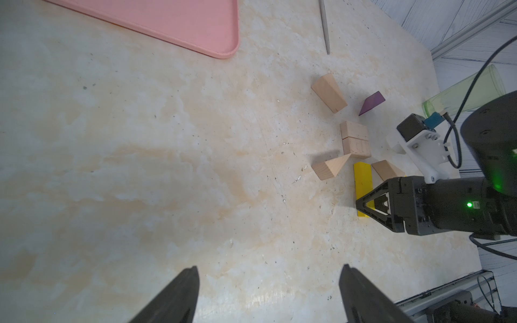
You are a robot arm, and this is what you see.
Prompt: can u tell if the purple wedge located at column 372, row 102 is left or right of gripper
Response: right

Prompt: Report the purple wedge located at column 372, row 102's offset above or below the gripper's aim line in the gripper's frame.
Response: up 3 centimetres

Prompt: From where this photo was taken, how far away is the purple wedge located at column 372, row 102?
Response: 36 centimetres

